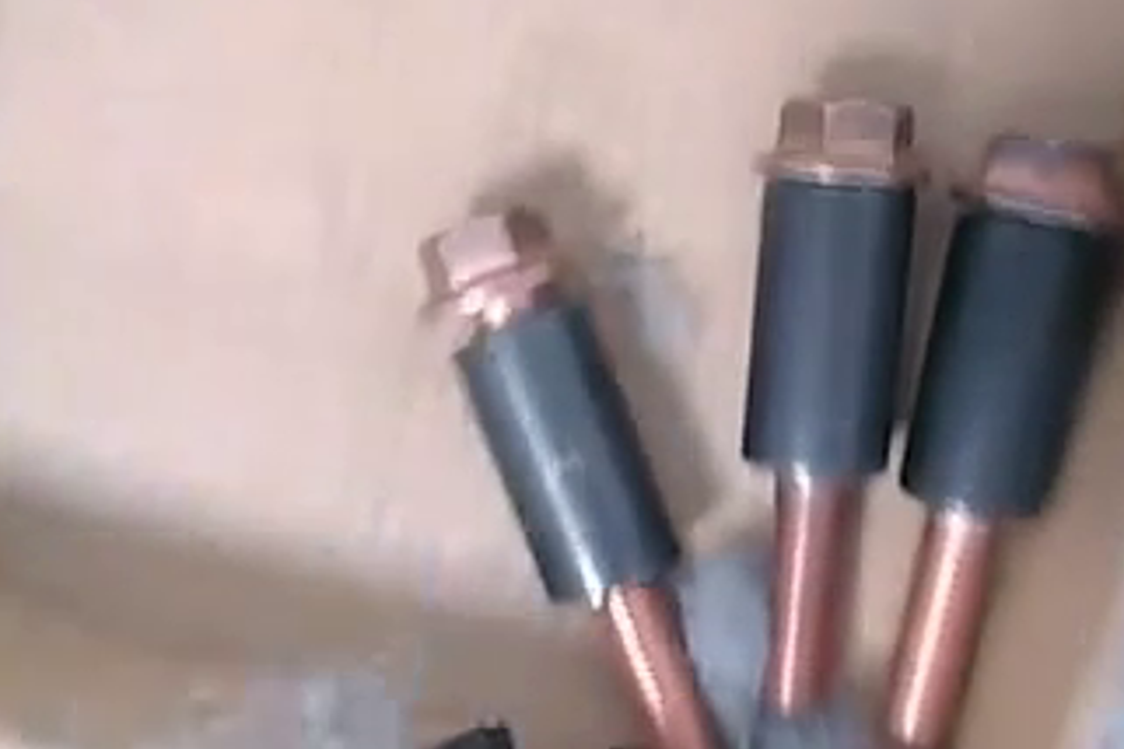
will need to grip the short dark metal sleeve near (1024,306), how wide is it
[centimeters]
Looks like 1.8 centimeters.
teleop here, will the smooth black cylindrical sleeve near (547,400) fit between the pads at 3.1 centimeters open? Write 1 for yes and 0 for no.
1
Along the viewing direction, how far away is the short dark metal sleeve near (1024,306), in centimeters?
18.3 centimeters or so.
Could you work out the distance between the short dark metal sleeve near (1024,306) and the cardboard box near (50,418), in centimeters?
I'd say 12.8 centimeters.
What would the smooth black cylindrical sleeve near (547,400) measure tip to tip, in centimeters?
It comes to about 3.5 centimeters.
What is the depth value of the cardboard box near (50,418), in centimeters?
Somewhere near 21.3 centimeters.
